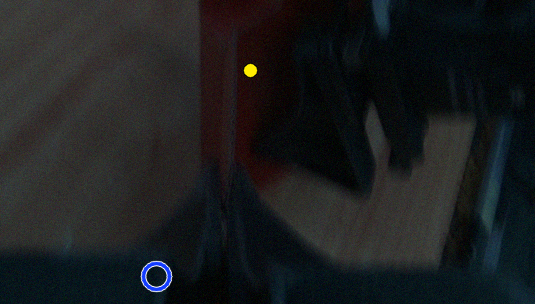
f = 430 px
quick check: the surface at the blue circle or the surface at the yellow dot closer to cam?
That would be the surface at the blue circle.
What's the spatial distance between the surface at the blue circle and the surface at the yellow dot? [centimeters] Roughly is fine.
roughly 17 centimetres
